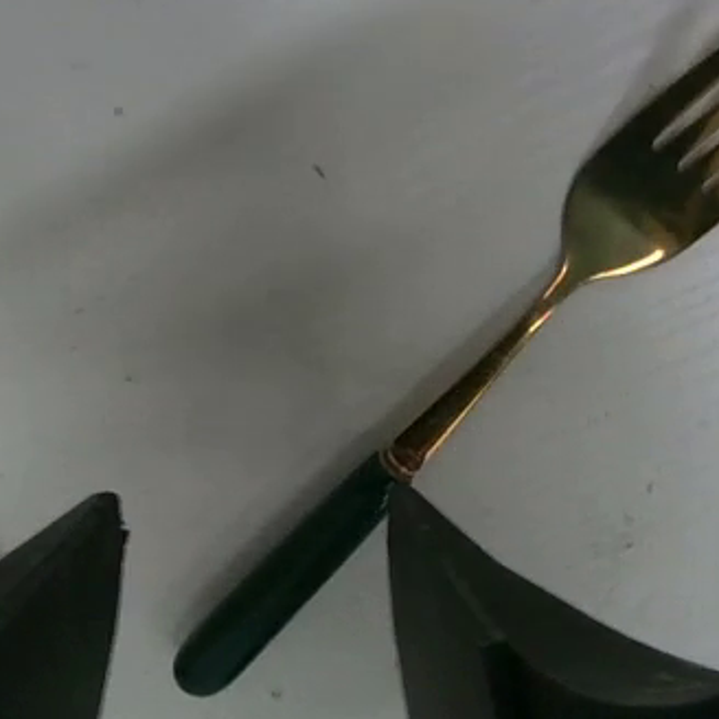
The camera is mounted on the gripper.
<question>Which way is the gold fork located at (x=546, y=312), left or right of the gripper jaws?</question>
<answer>right</answer>
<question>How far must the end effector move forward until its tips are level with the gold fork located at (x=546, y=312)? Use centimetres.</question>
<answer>3.2 centimetres</answer>
